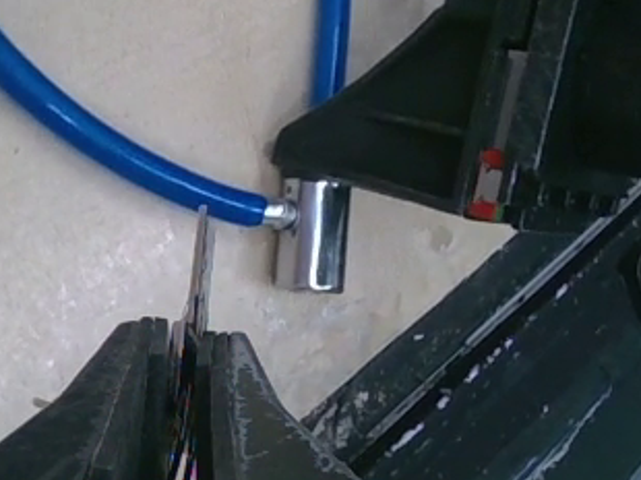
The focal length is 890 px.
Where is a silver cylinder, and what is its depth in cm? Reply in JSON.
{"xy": [313, 243], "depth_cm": 31.8}
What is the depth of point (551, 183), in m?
0.247
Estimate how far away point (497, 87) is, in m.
0.253
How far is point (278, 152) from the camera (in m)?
0.317
